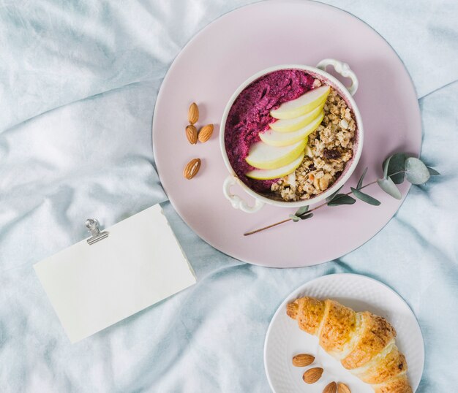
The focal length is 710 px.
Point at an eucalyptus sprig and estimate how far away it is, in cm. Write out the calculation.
Pixel: (387, 183)
Endpoints: (245, 234), (425, 164)
Size in pixels = sqrt((425 - 245)^2 + (234 - 164)^2) = 193 px
Real size: about 20.4 cm
Distance from the camera = focal length * real size / size in pixels = 710 * 20.4 / 193 = 75.0 cm
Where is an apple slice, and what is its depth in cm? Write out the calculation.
Pixel: (290, 136)
Endpoints: (263, 142), (320, 123)
Size in pixels = sqrt((320 - 263)^2 + (142 - 123)^2) = 60 px
Real size: about 6.2 cm
Distance from the camera = focal length * real size / size in pixels = 710 * 6.2 / 60 = 73.4 cm
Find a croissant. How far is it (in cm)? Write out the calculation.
Pixel: (355, 341)
Endpoints: (298, 299), (410, 388)
Size in pixels = sqrt((410 - 298)^2 + (388 - 299)^2) = 143 px
Real size: about 15.6 cm
Distance from the camera = focal length * real size / size in pixels = 710 * 15.6 / 143 = 77.5 cm
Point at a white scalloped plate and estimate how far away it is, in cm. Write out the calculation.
Pixel: (306, 342)
Endpoints: (264, 357), (412, 312)
Size in pixels = sqrt((412 - 264)^2 + (357 - 312)^2) = 155 px
Real size: about 17.5 cm
Distance from the camera = focal length * real size / size in pixels = 710 * 17.5 / 155 = 80.2 cm
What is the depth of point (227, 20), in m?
0.74
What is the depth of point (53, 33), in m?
0.76
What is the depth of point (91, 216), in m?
0.78
